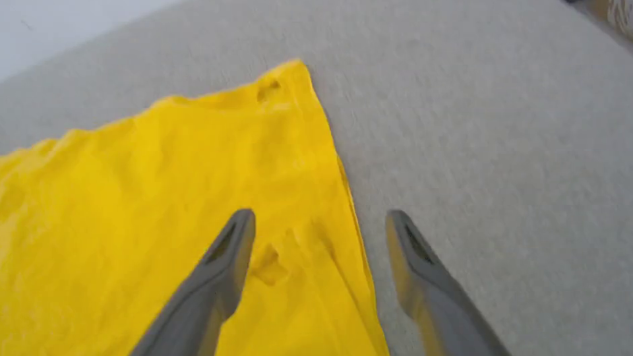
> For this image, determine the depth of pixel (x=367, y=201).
It's about 19.1 centimeters away.
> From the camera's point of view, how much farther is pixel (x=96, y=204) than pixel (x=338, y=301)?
Around 5.1 centimeters deeper.
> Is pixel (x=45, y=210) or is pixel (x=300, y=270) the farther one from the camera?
The more distant is pixel (x=45, y=210).
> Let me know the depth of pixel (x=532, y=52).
Somewhere near 22.6 centimeters.
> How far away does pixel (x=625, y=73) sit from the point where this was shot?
That's 20.8 centimeters.
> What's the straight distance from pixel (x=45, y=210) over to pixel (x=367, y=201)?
Somewhere around 21.8 centimeters.
